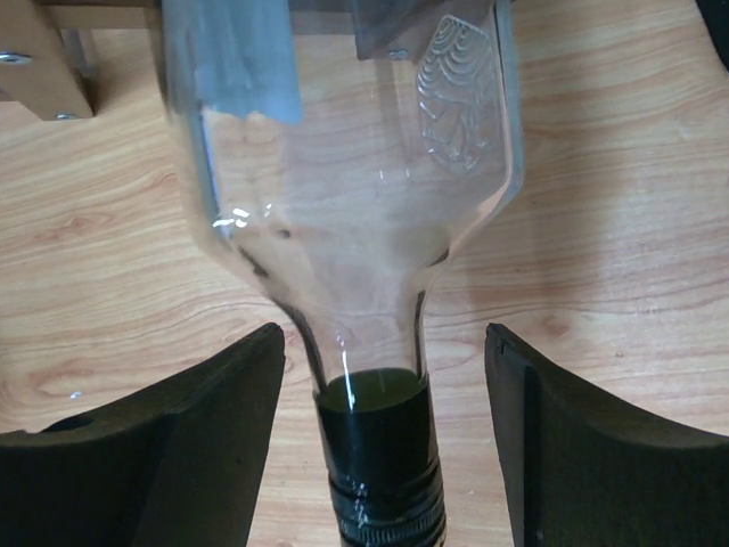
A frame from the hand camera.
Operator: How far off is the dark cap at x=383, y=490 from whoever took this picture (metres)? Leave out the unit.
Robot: 0.113
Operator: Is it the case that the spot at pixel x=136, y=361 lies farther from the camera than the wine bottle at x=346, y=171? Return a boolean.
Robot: True
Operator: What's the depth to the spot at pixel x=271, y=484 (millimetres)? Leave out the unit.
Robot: 250
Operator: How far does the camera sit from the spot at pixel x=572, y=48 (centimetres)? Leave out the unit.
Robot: 15.2
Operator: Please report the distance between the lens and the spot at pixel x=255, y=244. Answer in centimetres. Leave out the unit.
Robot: 9.9
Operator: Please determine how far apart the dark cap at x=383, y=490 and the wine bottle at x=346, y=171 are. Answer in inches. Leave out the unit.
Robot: 2.9
